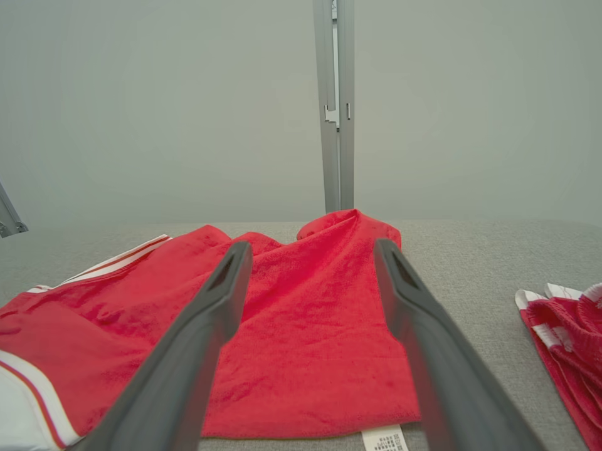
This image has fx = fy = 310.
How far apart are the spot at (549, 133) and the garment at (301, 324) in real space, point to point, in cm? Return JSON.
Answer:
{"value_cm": 70.5}
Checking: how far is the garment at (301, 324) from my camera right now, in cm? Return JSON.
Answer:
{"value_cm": 27.7}
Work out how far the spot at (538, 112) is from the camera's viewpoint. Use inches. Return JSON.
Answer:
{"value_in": 24.7}
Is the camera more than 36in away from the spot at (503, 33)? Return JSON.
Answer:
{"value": false}
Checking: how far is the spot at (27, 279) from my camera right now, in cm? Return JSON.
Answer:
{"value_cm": 39.7}
